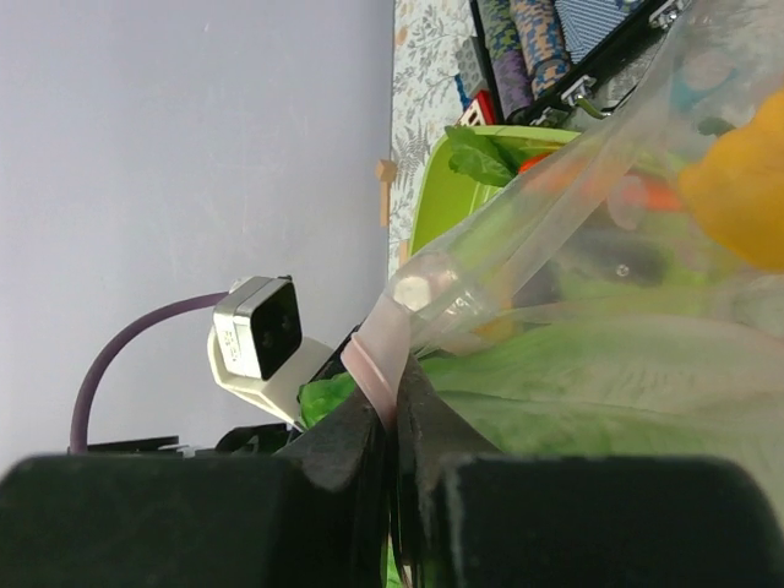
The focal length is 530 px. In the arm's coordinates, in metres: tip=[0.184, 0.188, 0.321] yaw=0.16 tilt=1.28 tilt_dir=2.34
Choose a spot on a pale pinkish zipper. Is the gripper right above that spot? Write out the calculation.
Pale pinkish zipper: pixel (373, 355)
Going straight down, the gripper lands at: (666, 350)
Error right in the picture ≈ 0.023 m, ignoring height (the point only appears left of the landing spot because of the viewpoint)
Error up in the picture ≈ 0.004 m
Picture right, in the arm's axes = (cos(yaw), sin(yaw)) = (cos(0.16), sin(0.16)) = (0.987, 0.159)
Picture up, in the arm's axes = (-sin(yaw), cos(yaw)) = (-0.159, 0.987)
Move = error right × picture right + error up × picture up = 0.023 × (0.987, 0.159) + 0.004 × (-0.159, 0.987) = (0.022, 0.008) m
Target = tip + move = (0.184, 0.188) + (0.022, 0.008) = (0.206, 0.196) m
Distance to move = √(0.022² + 0.008²) = 0.023 m
Lined up (within 0.02 m)? 0.023 ≥ 0.02, so no
